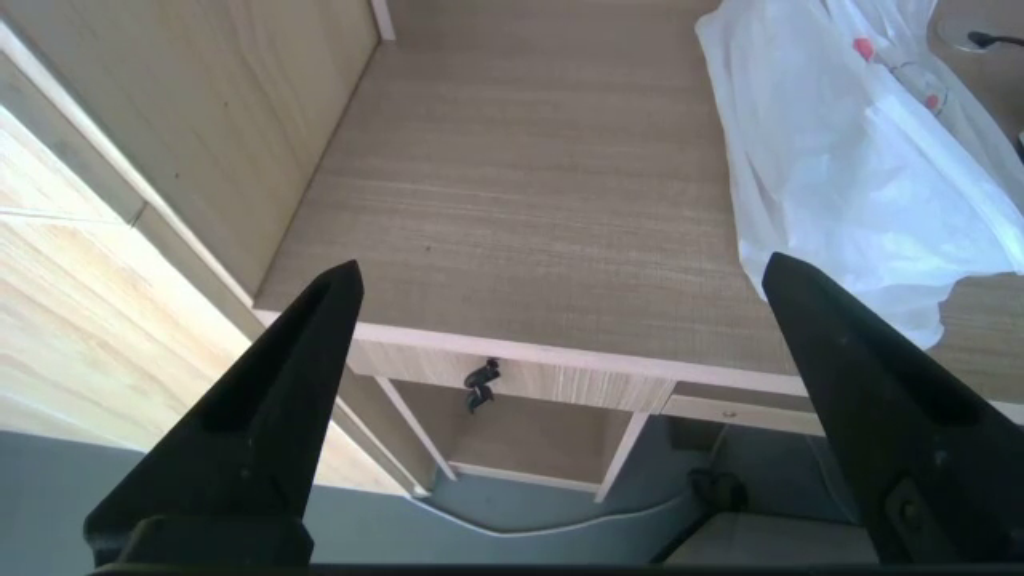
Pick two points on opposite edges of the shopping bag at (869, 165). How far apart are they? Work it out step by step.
Actual size ≈ 19.9 cm
Edge pixels: (730, 193), (1009, 138)
Size in the image = √((1009 − 730)² + (193 − 138)²) = 284 px
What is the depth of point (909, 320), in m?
0.282
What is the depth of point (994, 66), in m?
0.488
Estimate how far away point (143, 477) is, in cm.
7.2
